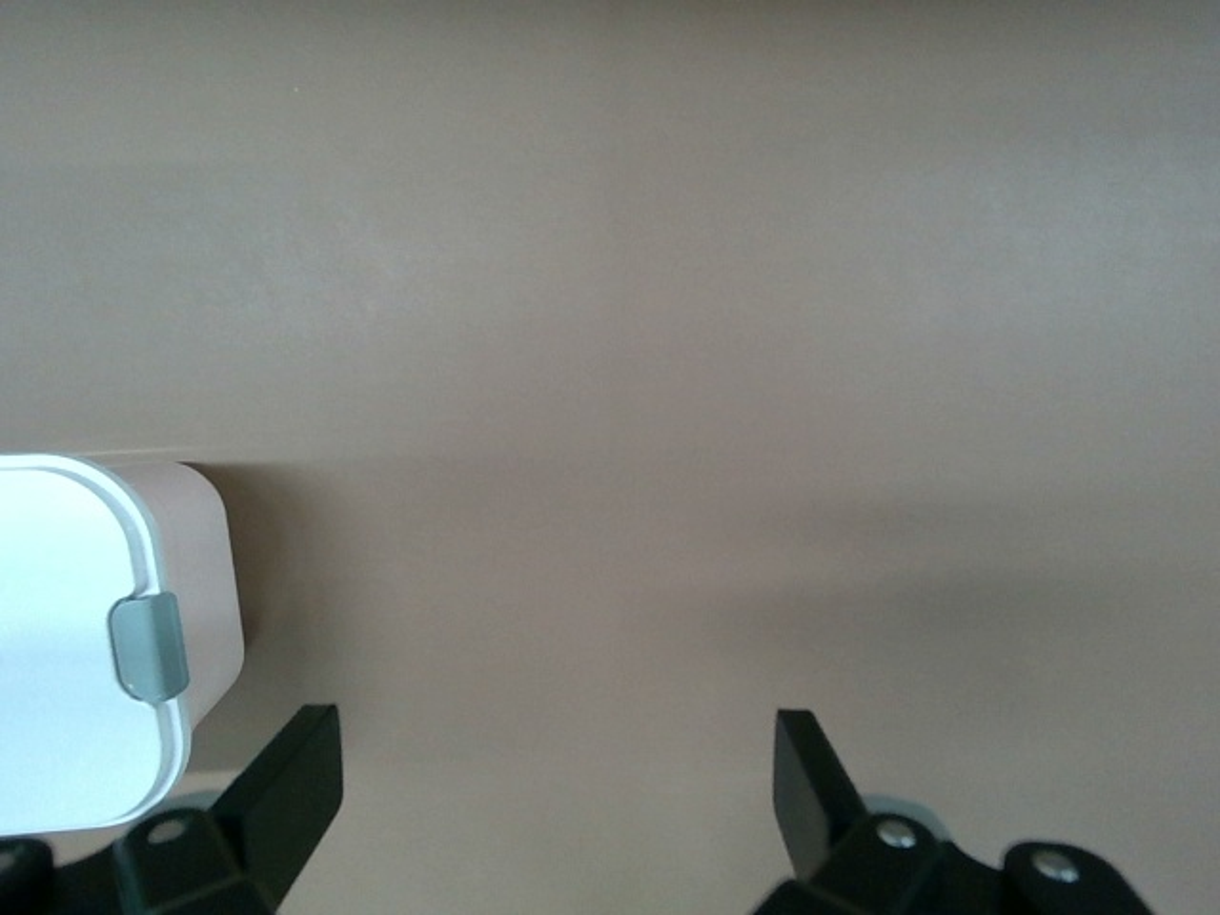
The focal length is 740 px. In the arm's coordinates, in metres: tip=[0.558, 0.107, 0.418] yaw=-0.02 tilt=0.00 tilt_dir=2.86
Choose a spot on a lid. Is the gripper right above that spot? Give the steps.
Lid: pixel (96, 725)
Where the gripper would land: (598, 475)
Gap right in the picture: about -0.302 m
Gap up in the picture: about -0.129 m
Picture right, in the arm's axes = (cos(yaw), sin(yaw)) = (cos(-0.02), sin(-0.02)) = (1.000, -0.020)
Picture up, in the arm's axes = (-sin(yaw), cos(yaw)) = (0.020, 1.000)
Move = gap right * picture right + gap up * picture up = -0.302 * (1.000, -0.020) + (-0.129) * (0.020, 1.000) = (-0.305, -0.123) m
Goal = tip + move = (0.558, 0.107) + (-0.305, -0.123) = (0.253, -0.016) m
Distance to move = sqrt((-0.305)^2 + (-0.123)^2) = 0.329 m
Lined up (within 0.02 m)? 0.329 >= 0.02, so no
